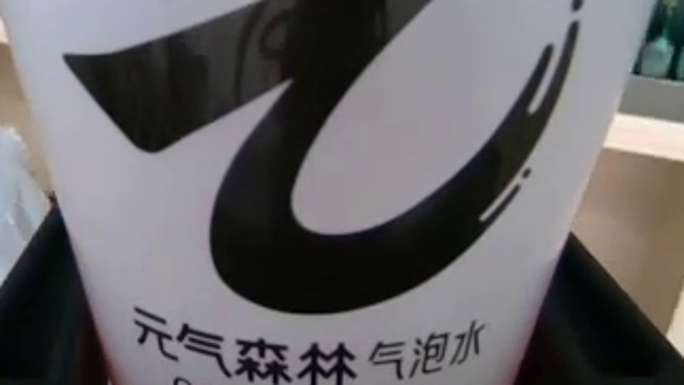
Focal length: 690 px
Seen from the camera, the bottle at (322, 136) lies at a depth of 61 millimetres.
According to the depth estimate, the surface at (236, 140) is 61 millimetres from the camera.
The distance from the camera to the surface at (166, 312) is 73 millimetres.
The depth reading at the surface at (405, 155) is 63 millimetres.
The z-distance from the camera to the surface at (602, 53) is 66 millimetres.
